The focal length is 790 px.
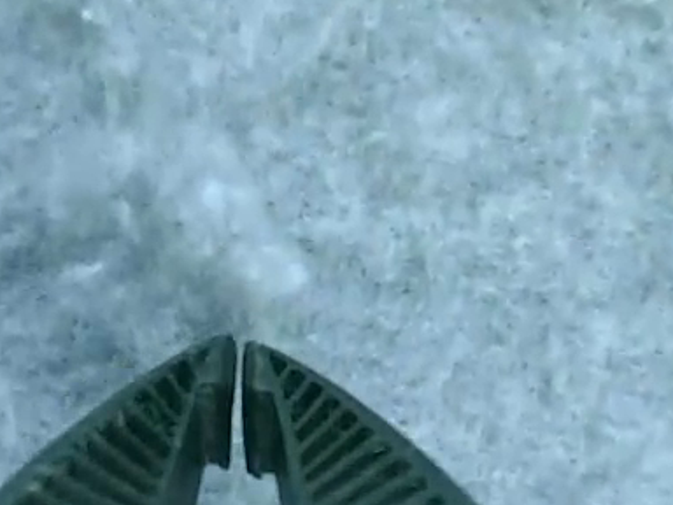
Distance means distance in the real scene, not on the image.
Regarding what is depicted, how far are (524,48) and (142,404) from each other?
0.298 feet

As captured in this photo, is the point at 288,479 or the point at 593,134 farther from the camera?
the point at 593,134

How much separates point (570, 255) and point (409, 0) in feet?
0.18

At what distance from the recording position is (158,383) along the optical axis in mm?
112

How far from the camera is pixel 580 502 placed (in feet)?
0.45

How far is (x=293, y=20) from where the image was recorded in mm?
140

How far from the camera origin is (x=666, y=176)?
0.471ft

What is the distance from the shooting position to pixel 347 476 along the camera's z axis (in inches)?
3.86

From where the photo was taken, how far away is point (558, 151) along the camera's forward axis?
0.467 ft

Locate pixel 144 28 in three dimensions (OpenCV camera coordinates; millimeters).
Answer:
(-34, -40, 137)

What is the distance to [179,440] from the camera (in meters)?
0.10

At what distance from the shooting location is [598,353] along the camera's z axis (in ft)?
0.46

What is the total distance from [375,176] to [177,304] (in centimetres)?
4.1

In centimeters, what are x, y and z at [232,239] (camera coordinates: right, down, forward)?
(-1.8, -0.2, 13.5)

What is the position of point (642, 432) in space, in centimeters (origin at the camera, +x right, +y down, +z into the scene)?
(5.2, 3.0, 13.9)

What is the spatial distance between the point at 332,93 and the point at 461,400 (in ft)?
0.19

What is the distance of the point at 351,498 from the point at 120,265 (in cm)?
6.1

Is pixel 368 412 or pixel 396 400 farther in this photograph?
pixel 396 400

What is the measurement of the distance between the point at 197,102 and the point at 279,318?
4.0 centimetres

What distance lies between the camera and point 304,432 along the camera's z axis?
107 millimetres

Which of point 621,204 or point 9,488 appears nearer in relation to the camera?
point 9,488
